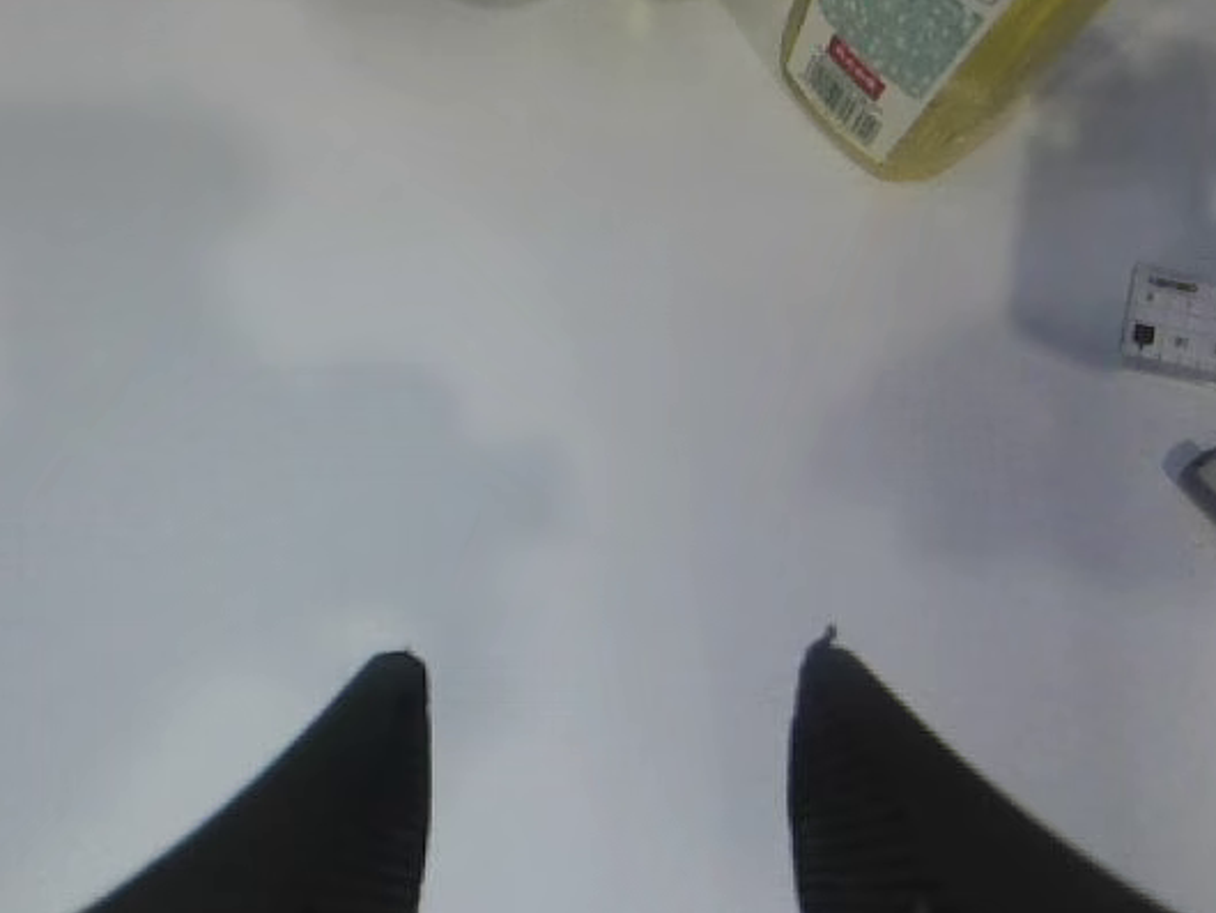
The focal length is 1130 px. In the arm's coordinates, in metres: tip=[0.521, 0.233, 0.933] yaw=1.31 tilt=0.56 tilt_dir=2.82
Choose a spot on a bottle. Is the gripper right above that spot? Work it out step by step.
Bottle: at (957, 19)
Going straight down, the gripper lands at: (572, 679)
Gap right in the picture ≈ 0.076 m
Gap up in the picture ≈ 0.136 m
Picture right, in the arm's axes = (cos(yaw), sin(yaw)) = (cos(1.31), sin(1.31)) = (0.258, 0.966)
Picture up, in the arm's axes = (-sin(yaw), cos(yaw)) = (-0.966, 0.258)
Move = gap right × picture right + gap up × picture up = 0.076 × (0.258, 0.966) + 0.136 × (-0.966, 0.258) = (-0.112, 0.109) m
Target = tip + move = (0.521, 0.233) + (-0.112, 0.109) = (0.409, 0.342) m
Length of the move = √((-0.112)² + 0.109²) = 0.156 m
Lined up (within 0.02 m)? 0.156 ≥ 0.02, so no
